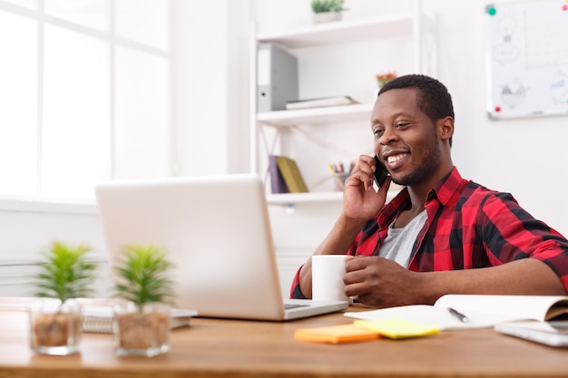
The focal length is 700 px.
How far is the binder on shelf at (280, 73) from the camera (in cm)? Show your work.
Edge pixels: (274, 44), (275, 111)
Physical size: about 30.0 cm
Size in pixels = sqrt((275 - 274)^2 + (111 - 44)^2) = 67 px
Distance = focal length * physical size / size in pixels = 700 * 30.0 / 67 = 313.4 cm
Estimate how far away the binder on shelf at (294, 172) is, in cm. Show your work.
Edge pixels: (283, 156), (300, 192)
Physical size: about 18.1 cm
Size in pixels = sqrt((300 - 283)^2 + (192 - 156)^2) = 40 px
Distance = focal length * physical size / size in pixels = 700 * 18.1 / 40 = 316.8 cm
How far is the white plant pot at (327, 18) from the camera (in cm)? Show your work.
Edge pixels: (313, 18), (342, 15)
Physical size: about 13.0 cm
Size in pixels = sqrt((342 - 313)^2 + (18 - 15)^2) = 29 px
Distance = focal length * physical size / size in pixels = 700 * 13.0 / 29 = 313.8 cm
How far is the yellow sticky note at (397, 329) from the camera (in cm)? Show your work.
Edge pixels: (363, 327), (436, 327)
Physical size: about 8.9 cm
Size in pixels = 436 - 363 = 73 px
Distance = focal length * physical size / size in pixels = 700 * 8.9 / 73 = 85.3 cm
